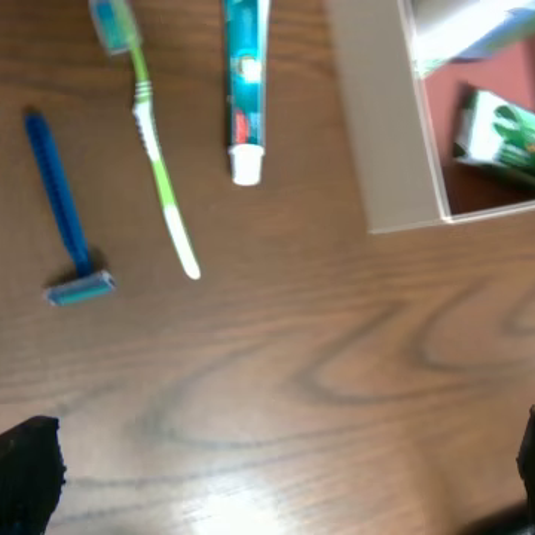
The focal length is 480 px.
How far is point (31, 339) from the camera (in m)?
0.297
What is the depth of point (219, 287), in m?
0.335
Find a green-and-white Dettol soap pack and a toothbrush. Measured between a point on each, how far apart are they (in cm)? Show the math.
Green-and-white Dettol soap pack: pixel (507, 140), depth ≈ 37.9 cm
Toothbrush: pixel (118, 30), depth ≈ 30.3 cm
Gap across the image ≈ 28.5 cm
Depth gap = 37.9 − 30.3 = 7.6 cm
Total distance = √(gap across the image² + depth gap²) = √(28.5² + 7.6²) = 29.5 cm
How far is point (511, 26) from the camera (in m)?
0.332
